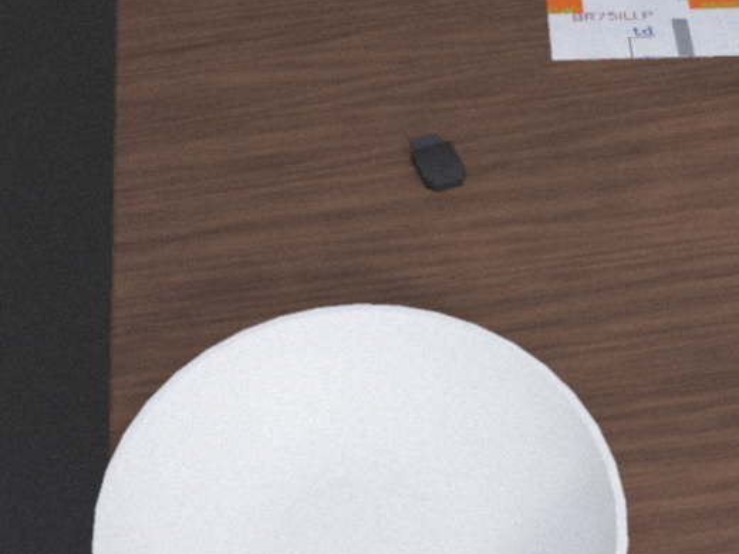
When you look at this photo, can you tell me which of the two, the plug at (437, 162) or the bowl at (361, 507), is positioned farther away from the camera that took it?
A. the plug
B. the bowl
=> A.
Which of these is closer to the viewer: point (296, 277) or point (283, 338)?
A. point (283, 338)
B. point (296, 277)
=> A.
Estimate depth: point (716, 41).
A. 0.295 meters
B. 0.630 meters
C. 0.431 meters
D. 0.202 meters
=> B.
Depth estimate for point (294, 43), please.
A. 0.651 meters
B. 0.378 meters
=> A.
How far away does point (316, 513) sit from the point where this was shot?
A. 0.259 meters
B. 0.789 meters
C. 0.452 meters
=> C.
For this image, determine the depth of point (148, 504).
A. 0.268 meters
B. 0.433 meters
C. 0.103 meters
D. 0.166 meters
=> B.
